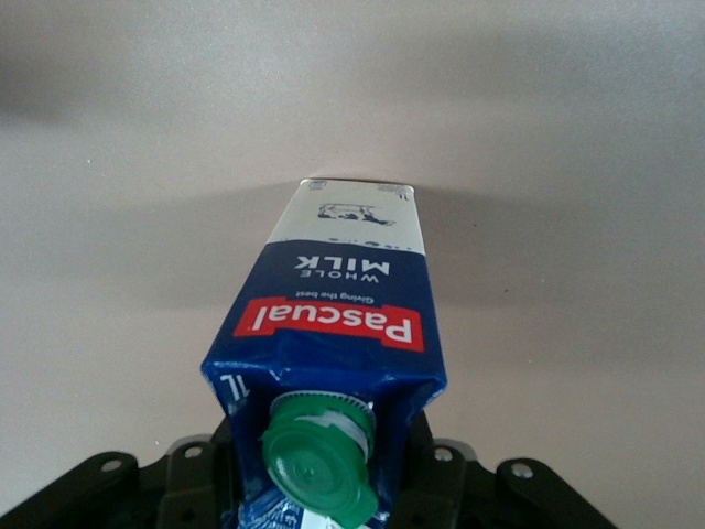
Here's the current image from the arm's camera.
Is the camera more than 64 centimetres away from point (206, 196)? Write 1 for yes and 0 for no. 0
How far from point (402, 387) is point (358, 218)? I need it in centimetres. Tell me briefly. A straight line from point (358, 218) to point (402, 387) would be 10.8 centimetres long.
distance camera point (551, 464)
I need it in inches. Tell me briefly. In camera coordinates, point (551, 464) has a depth of 15.5 inches.
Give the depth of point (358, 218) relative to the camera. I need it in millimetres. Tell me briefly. The range from the camera to point (358, 218) is 205 millimetres.
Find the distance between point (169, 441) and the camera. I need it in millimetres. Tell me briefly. The estimated depth of point (169, 441) from the camera is 402 millimetres.
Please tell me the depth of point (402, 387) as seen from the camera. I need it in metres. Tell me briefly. From the lens, point (402, 387) is about 0.113 metres away.
